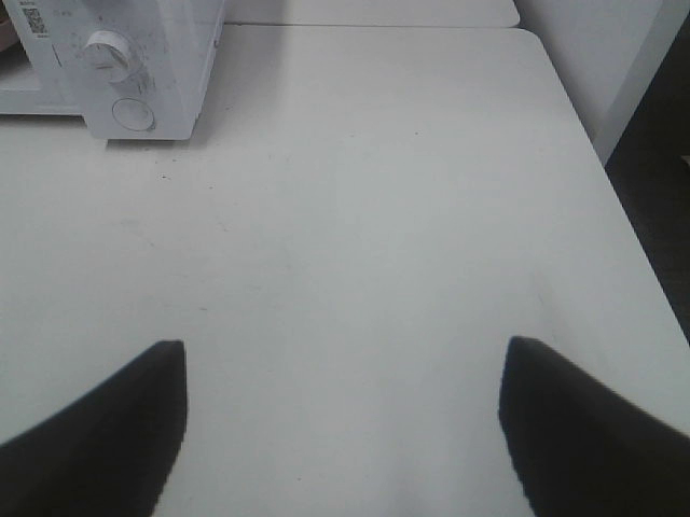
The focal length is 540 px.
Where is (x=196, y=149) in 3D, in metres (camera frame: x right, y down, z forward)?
(-0.146, -0.087, 0.532)

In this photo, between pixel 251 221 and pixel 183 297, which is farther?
pixel 251 221

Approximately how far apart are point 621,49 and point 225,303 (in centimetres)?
44.3

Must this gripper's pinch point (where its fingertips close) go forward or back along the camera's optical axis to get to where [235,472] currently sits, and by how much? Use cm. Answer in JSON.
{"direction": "forward", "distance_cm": 21.7}

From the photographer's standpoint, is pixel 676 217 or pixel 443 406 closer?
pixel 443 406

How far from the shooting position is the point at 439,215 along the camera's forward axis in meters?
0.48

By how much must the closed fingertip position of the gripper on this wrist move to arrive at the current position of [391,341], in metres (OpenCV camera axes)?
(0.035, 0.046, 0.275)

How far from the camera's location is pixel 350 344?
0.39m

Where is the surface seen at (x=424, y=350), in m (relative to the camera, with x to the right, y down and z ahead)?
(0.058, 0.082, 0.392)

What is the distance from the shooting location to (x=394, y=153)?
535mm

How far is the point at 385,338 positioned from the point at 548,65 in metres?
0.43

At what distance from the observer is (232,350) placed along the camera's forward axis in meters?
0.39

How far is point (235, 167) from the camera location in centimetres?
51.6

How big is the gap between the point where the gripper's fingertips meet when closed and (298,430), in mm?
254

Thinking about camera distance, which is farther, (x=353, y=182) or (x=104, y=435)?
(x=353, y=182)

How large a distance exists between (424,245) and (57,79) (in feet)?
1.12

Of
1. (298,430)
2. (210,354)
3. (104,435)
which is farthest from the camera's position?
(210,354)

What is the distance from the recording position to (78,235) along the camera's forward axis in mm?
459

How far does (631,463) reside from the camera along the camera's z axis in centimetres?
7.3

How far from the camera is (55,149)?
528 millimetres

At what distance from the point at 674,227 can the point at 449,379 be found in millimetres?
1338

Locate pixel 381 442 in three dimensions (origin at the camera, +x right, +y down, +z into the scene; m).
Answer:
(0.024, 0.132, 0.349)

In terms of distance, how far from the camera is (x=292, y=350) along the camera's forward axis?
0.39 metres

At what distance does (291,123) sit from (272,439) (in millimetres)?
327

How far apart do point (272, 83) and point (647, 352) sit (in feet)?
1.47

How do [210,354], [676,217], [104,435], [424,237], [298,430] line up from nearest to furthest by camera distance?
[104,435], [298,430], [210,354], [424,237], [676,217]

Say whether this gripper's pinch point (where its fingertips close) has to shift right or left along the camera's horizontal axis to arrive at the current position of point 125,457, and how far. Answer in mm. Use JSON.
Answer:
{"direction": "left", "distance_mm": 36}
